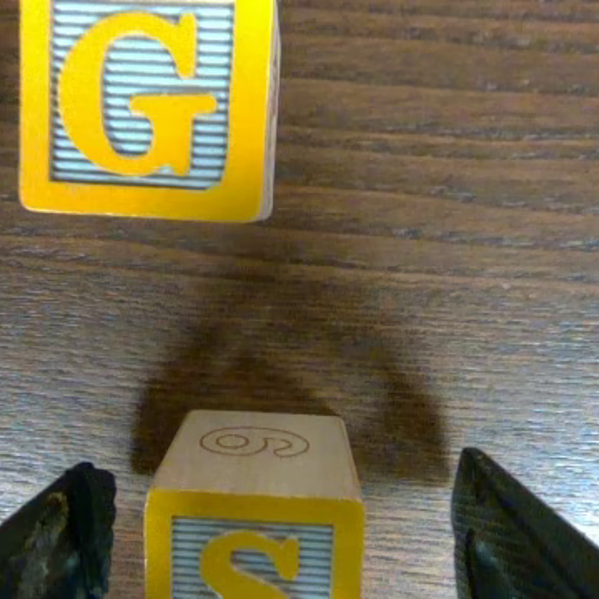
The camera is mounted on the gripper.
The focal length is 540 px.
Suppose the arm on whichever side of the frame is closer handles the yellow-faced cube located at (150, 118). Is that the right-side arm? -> no
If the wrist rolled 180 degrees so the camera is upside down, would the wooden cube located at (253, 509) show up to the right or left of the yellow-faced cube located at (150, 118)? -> left
